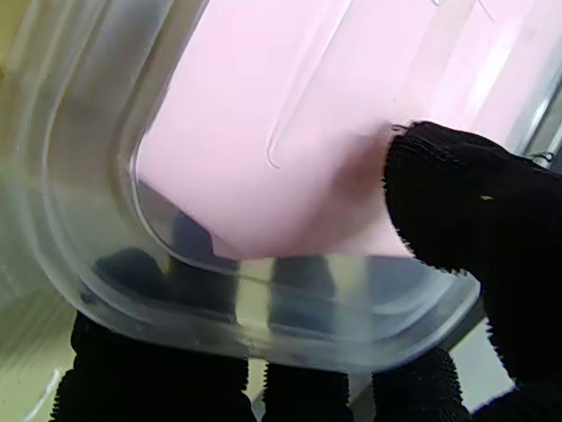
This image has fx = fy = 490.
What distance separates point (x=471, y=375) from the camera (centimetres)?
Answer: Approximately 34.4 centimetres.
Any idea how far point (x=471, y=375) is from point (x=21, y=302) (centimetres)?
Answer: Approximately 28.6 centimetres.
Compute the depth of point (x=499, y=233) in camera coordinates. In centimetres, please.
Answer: Approximately 7.0 centimetres.
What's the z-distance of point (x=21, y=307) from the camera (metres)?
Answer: Approximately 0.200 metres.
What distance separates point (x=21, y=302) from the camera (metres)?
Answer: Approximately 0.198 metres.
